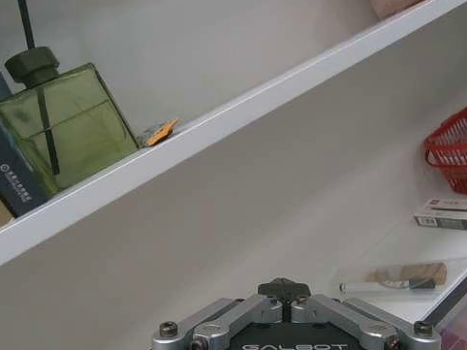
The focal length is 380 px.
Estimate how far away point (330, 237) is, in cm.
64.4
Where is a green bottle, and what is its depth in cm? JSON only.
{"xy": [69, 128], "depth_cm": 34.1}
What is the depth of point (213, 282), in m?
0.552
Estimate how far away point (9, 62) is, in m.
0.324
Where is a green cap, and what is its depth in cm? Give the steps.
Position in the image: (32, 68)
Edge pixels: (12, 78), (55, 56)
Apparent size = sqrt((55 - 12)^2 + (78 - 56)^2) = 48 px
Real size: about 4.0 cm
Depth = focal length * real size / apparent size = 380 * 4.0 / 48 = 31.7 cm
